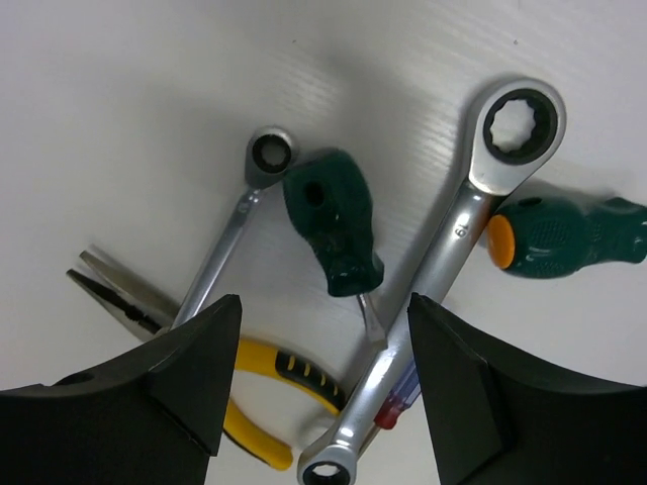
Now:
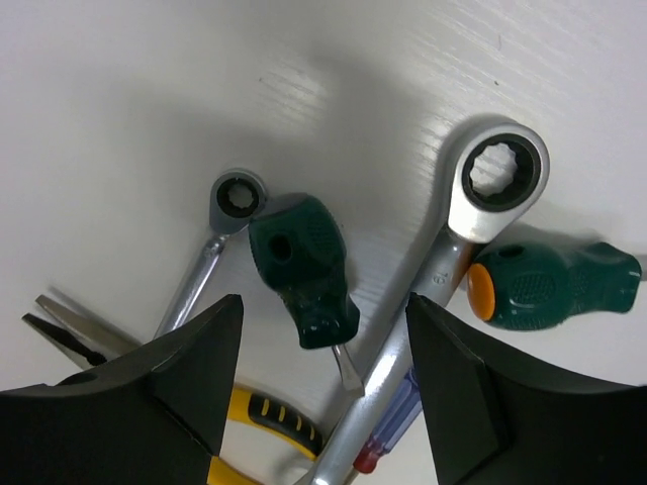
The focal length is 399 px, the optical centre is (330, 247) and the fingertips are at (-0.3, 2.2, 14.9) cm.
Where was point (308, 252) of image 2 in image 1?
[339, 200]
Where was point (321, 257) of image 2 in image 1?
[351, 206]
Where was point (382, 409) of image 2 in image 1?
[403, 364]
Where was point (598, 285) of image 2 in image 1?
[613, 234]
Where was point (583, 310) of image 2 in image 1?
[598, 259]
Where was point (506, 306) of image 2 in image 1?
[526, 253]
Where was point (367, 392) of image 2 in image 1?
[390, 345]
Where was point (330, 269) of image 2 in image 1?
[358, 218]
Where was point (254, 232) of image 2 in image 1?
[288, 182]
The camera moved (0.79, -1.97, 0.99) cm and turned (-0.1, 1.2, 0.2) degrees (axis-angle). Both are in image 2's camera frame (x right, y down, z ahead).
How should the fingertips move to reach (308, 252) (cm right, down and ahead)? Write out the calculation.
Match in image 1: (339, 200)
Lens distortion: small
With the camera's turn undone = (339, 200) rotated by (0.1, -1.2, -0.2) degrees = (330, 199)
Parallax in y = 199 - 252 = -53 px
Pixels from centre = 199 - 247 = -48 px
Depth = (focal length * move down - pixels from centre * move ahead) / parallax = (399 * (-1.97) - (-48) * 0.99) / (-53) = (-786.03 - (-47.52)) / (-53) = -738.51 / (-53) = 13.9 cm
Right of the camera = (x - centre x) * depth / focal length = (308 - 330) * 13.9 / 399 = -0.8 cm
Down from the camera = (y - centre y) * depth / focal length = (252 - 247) * 13.9 / 399 = 0.2 cm
From the fingertips = (right, down, depth) - fingertips = (-0.8, 0.2, 13.9) - (-0.3, 2.2, 14.9) = (-0.5, -2.0, -1.0) cm
Would the fingertips close on that exact spot? no
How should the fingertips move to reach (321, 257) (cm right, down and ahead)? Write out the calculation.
Match in image 1: (351, 206)
Lens distortion: small
With the camera's turn undone = (351, 206) rotated by (0.1, -1.2, -0.2) degrees = (342, 205)
Parallax in y = 205 - 257 = -52 px
Pixels from centre = 205 - 247 = -42 px
Depth = (focal length * move down - pixels from centre * move ahead) / parallax = (399 * (-1.97) - (-42) * 0.99) / (-52) = (-786.03 - (-41.58)) / (-52) = -744.45 / (-52) = 14.3 cm
Right of the camera = (x - centre x) * depth / focal length = (321 - 330) * 14.3 / 399 = -0.3 cm
Down from the camera = (y - centre y) * depth / focal length = (257 - 247) * 14.3 / 399 = 0.4 cm
From the fingertips = (right, down, depth) - fingertips = (-0.3, 0.4, 14.3) - (-0.3, 2.2, 14.9) = (0.0, -1.8, -0.6) cm
Would the fingertips close on that exact spot? maybe
